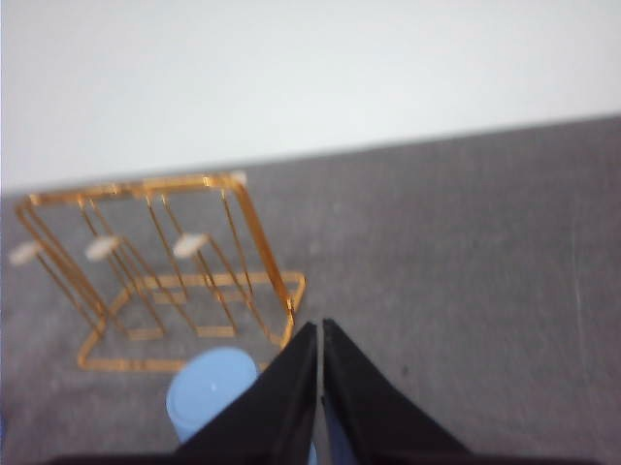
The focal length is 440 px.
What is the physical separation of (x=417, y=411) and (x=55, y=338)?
0.55 meters

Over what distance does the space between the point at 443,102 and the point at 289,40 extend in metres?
0.25

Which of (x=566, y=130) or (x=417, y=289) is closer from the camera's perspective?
(x=417, y=289)

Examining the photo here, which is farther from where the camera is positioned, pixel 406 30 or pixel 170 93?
pixel 170 93

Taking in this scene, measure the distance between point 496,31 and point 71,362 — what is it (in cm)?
66.5

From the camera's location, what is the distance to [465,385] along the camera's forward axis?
35.0 cm

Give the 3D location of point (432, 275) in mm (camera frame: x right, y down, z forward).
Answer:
(118, 46, 455)

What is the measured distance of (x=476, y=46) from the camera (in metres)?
0.61

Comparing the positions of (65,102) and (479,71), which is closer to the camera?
(479,71)

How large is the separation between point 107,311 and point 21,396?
0.12 m

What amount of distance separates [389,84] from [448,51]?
0.09 meters

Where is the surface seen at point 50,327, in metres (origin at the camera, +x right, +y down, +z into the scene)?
(-0.320, 0.116, 0.527)

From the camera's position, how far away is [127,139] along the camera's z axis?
2.676 ft

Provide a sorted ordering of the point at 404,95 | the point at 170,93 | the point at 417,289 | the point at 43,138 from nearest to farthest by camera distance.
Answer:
the point at 417,289 → the point at 404,95 → the point at 170,93 → the point at 43,138

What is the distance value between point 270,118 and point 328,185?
0.18 m

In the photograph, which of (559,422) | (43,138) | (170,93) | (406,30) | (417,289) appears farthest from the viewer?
(43,138)

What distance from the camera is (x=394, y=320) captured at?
0.42 m

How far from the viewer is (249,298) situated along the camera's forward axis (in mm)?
489

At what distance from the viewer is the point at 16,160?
0.89 m

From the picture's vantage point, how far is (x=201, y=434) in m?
0.07

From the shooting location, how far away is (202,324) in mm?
475

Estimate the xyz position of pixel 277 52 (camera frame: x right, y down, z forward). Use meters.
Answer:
(-0.064, -0.274, 0.674)

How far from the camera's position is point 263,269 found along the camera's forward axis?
1.723 feet
